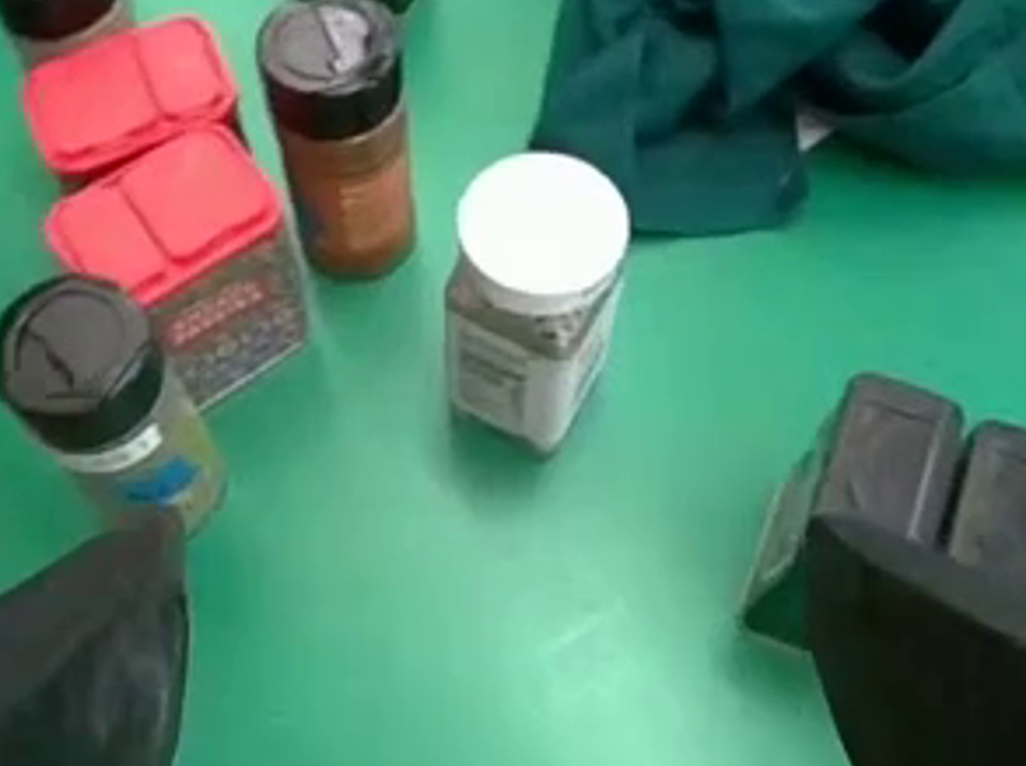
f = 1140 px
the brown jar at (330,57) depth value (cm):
34.1
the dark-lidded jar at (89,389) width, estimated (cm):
4.0
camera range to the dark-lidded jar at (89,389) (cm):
29.4
